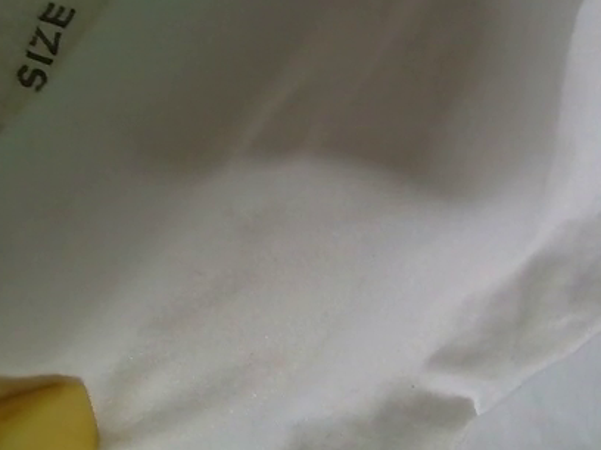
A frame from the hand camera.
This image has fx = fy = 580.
camera range to the point at (333, 80) (cm): 11
d(the tag printed SIZE seen at (44, 46), the cloth seen at (304, 255)) (cm): 6
the point at (450, 149) range from camera (cm): 13
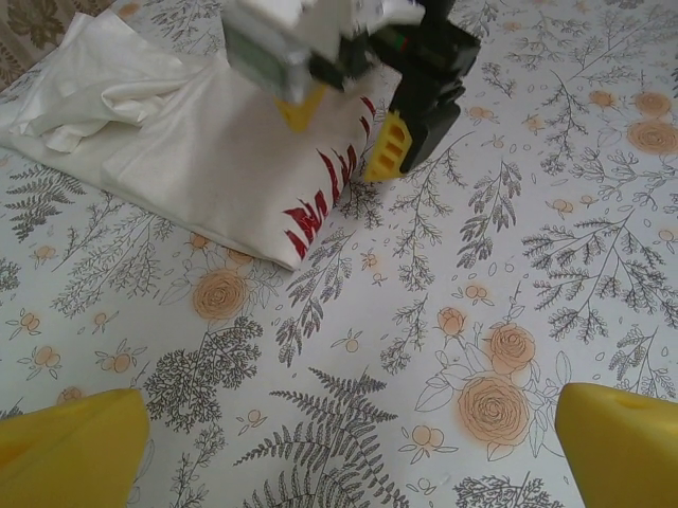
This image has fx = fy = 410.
camera range to the flowered tablecloth seen at (509, 318) (cm): 26
d(the point at (142, 254), the flowered tablecloth seen at (509, 318)) (cm): 27
the point at (517, 313) range from camera (cm): 26
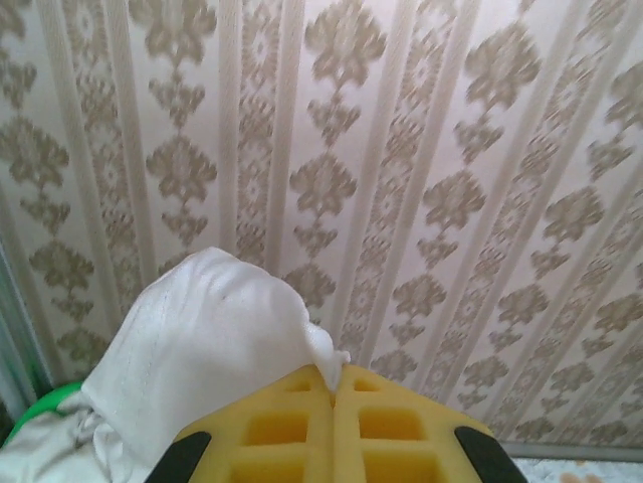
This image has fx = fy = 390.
camera range to the point at (73, 186) (cm): 39
d(the point at (73, 186), the off-white t-shirt seen at (201, 341)) (cm): 35
the point at (491, 114) range from camera (cm): 37
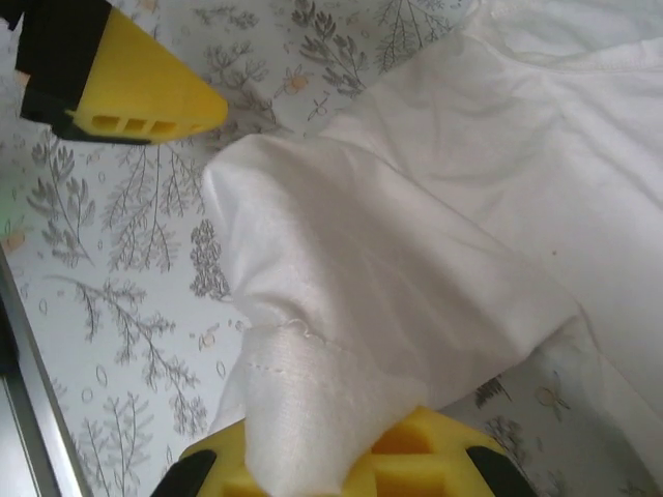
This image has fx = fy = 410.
camera range to the sleeve hem seen at (311, 414) (cm): 6
d(the point at (442, 90), the sleeve hem seen at (311, 414)) (cm): 25
the point at (329, 421) range from camera (cm): 6
